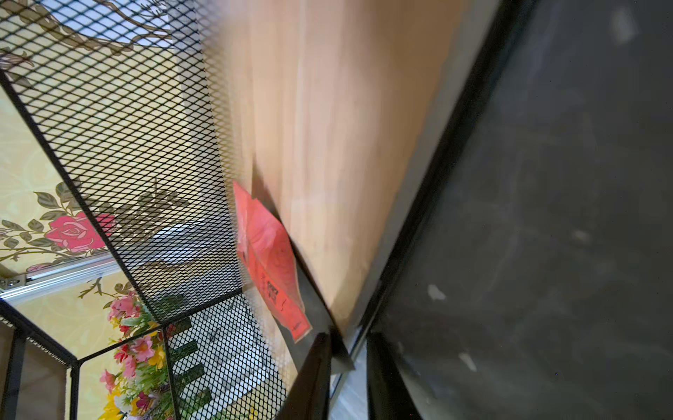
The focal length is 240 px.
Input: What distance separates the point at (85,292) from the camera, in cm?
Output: I'd say 53.5 cm.
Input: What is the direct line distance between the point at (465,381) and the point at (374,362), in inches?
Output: About 1.0 in, straight-line.
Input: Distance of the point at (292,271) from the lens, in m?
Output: Its depth is about 0.118 m.
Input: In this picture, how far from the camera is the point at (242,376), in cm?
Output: 40.0 cm or so.
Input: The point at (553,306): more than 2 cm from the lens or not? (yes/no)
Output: Yes.
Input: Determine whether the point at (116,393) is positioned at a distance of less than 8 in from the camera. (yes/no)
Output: No.
